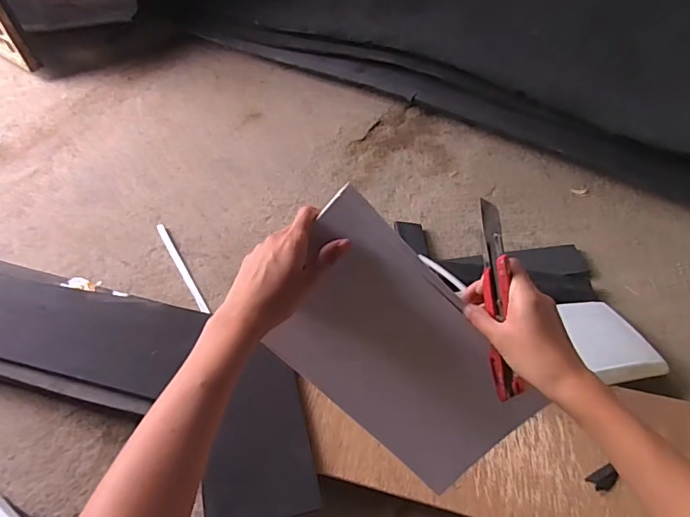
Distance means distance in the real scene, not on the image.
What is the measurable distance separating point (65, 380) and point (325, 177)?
653 mm

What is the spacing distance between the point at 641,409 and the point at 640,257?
34.9cm

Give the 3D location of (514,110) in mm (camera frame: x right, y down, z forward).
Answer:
(387, -337, 1074)

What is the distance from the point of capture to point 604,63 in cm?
105.0

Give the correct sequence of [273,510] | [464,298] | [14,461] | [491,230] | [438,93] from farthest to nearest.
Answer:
[438,93]
[14,461]
[273,510]
[464,298]
[491,230]

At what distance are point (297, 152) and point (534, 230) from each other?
1.869 ft

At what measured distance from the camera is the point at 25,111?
135.0cm

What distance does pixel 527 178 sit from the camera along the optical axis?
105.6 cm

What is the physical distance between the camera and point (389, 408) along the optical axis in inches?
18.67

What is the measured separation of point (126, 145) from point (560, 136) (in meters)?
1.059

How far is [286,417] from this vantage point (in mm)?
637

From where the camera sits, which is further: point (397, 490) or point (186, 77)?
point (186, 77)

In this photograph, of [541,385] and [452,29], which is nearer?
[541,385]

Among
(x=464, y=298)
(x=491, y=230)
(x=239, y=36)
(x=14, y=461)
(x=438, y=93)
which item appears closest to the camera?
(x=491, y=230)

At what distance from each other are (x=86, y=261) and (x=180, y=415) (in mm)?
800

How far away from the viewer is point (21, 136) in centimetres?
127.2

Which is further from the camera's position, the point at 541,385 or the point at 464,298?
the point at 464,298

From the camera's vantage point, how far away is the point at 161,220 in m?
1.034

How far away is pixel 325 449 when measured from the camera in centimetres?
66.5

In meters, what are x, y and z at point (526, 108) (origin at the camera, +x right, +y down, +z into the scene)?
(0.414, -0.341, 1.074)

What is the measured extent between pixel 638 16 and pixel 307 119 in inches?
31.50

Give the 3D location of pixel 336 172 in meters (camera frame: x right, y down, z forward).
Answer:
(-0.021, -0.201, 1.100)

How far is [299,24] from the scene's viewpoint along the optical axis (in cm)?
135.2
